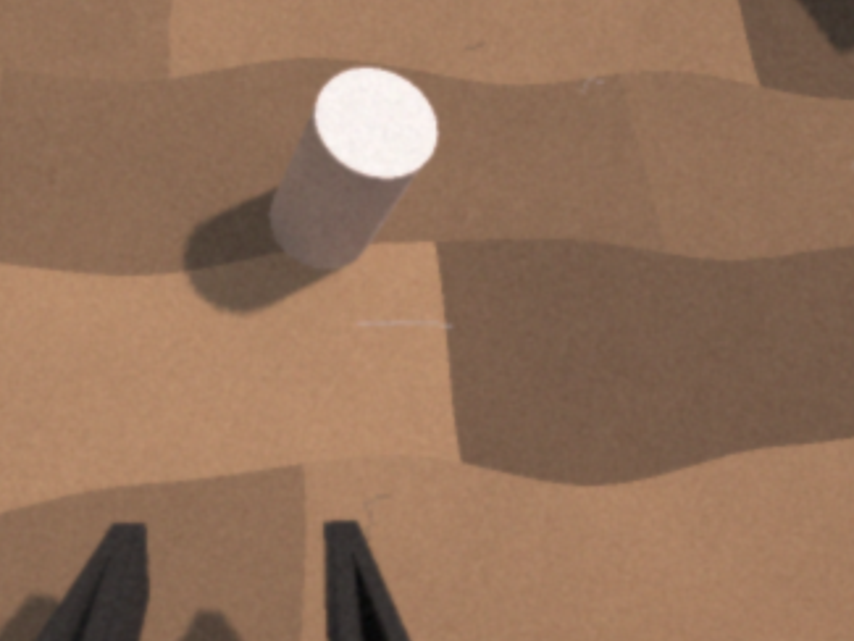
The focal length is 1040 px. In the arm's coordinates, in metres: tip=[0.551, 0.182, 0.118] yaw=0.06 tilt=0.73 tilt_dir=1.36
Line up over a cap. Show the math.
Cap: pixel (350, 166)
Going straight down, the gripper lands at: (210, 580)
Offset right in the picture ≈ 0.012 m
Offset up in the picture ≈ 0.044 m
Picture right, in the arm's axes = (cos(yaw), sin(yaw)) = (cos(0.06), sin(0.06)) = (0.998, 0.060)
Picture up, in the arm's axes = (-sin(yaw), cos(yaw)) = (-0.060, 0.998)
Move = offset right × picture right + offset up × picture up = 0.012 × (0.998, 0.060) + 0.044 × (-0.060, 0.998) = (0.009, 0.045) m
New position = tip + move = (0.551, 0.182) + (0.009, 0.045) = (0.560, 0.227) m
Length of the move = √(0.009² + 0.045²) = 0.046 m
Lined up before moving (within 0.02 m)? 0.046 ≥ 0.02, so no
